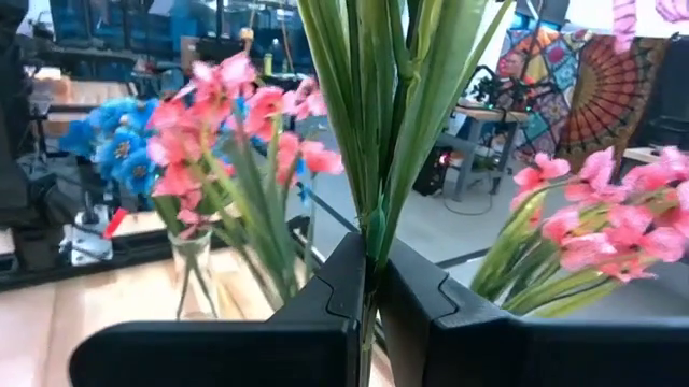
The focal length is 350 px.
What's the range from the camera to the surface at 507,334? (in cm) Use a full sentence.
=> In this image, the depth of the surface at 507,334 is roughly 3.8 centimeters.
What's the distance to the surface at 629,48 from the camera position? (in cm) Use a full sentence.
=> In camera coordinates, the surface at 629,48 has a depth of 394.8 centimeters.
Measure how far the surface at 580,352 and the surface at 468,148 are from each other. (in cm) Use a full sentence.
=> In the real scene, the surface at 580,352 and the surface at 468,148 are separated by 348.8 centimeters, point to point.
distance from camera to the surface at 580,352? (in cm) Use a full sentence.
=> The surface at 580,352 is at a depth of 3.5 centimeters.
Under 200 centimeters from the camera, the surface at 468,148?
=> Nope
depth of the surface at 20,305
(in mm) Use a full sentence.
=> The surface at 20,305 has a depth from the camera of 449 millimeters.
